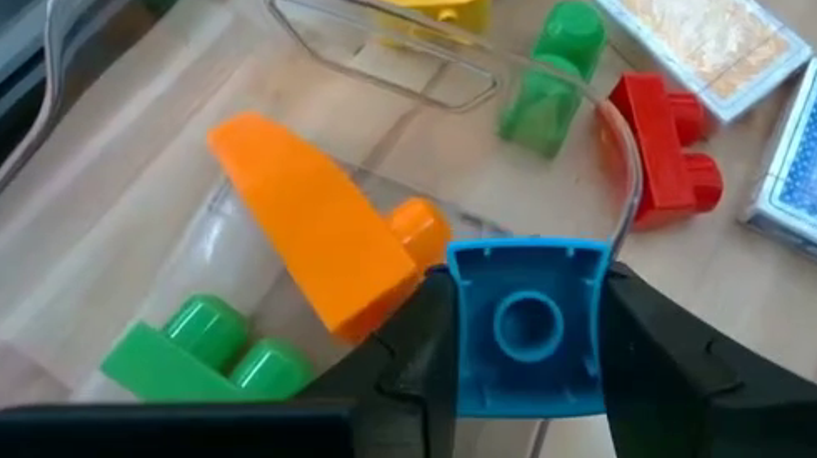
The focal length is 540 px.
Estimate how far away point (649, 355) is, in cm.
7.2
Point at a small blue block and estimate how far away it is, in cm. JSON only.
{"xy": [522, 325], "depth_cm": 9.9}
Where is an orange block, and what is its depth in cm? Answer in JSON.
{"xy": [310, 229], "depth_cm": 20.1}
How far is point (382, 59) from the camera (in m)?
0.268
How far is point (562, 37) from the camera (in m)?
0.235
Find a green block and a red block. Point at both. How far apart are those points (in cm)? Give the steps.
Green block: pixel (207, 347), depth ≈ 19.2 cm
Red block: pixel (659, 147), depth ≈ 22.2 cm
Difference in the image plane ≈ 18.7 cm
Depth difference = 22.2 − 19.2 = 3.0 cm
Total distance = √(difference in the image plane² + depth difference²) = √(18.7² + 3.0²) = 18.9 cm
